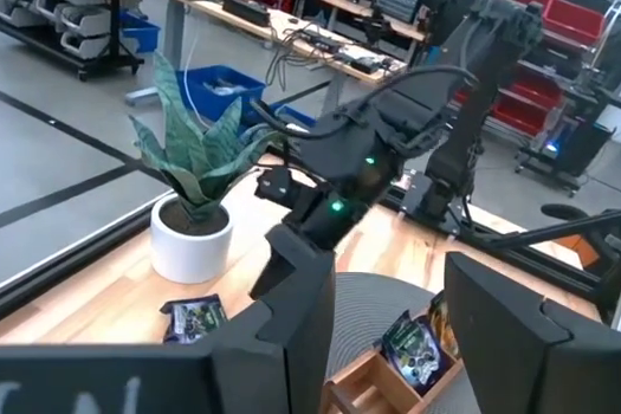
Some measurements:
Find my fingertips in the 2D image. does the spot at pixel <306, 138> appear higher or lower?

Higher.

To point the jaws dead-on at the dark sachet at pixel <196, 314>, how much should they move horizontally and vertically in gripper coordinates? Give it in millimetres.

Left 195 millimetres, down 212 millimetres.

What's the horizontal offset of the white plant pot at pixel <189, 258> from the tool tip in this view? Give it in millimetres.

Left 206 millimetres.

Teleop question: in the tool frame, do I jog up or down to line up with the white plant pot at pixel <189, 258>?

Down.

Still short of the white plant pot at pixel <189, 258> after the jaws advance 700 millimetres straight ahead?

No.

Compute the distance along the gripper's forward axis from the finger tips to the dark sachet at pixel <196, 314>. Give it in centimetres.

Roughly 27.1 centimetres.

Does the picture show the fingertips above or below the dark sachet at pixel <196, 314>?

Above.

